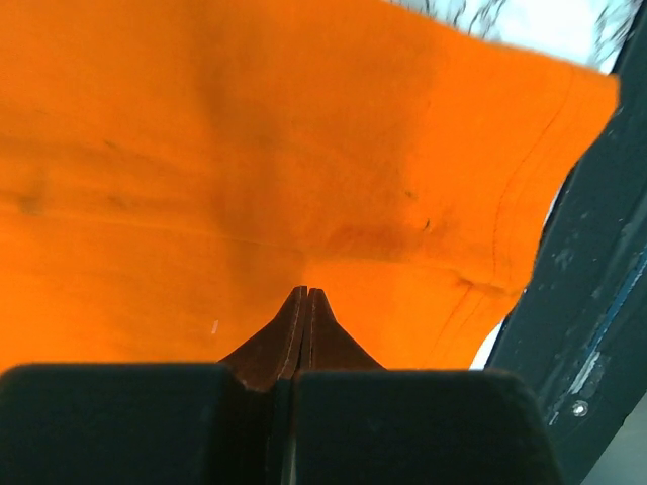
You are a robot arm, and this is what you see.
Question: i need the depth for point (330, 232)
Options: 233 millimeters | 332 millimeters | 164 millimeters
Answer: 164 millimeters

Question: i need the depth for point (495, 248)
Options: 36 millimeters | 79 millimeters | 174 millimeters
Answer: 174 millimeters

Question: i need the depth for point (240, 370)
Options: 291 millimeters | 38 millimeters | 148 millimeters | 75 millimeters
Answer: 75 millimeters

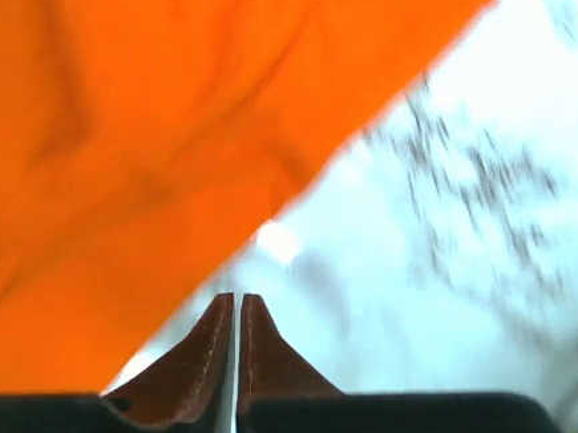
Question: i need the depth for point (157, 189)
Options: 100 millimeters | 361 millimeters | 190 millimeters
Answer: 190 millimeters

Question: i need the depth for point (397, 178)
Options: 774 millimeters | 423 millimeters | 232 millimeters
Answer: 232 millimeters

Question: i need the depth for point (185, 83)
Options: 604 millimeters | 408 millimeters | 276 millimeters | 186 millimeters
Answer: 186 millimeters

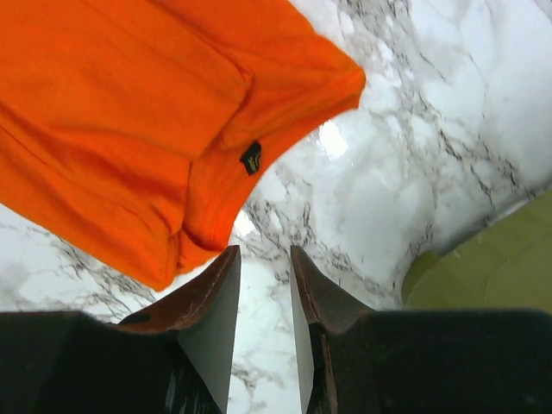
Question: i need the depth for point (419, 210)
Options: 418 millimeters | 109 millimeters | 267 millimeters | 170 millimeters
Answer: 267 millimeters

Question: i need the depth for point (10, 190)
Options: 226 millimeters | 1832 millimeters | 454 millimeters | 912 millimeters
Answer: 226 millimeters

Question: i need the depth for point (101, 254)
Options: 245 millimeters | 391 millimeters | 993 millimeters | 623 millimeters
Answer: 245 millimeters

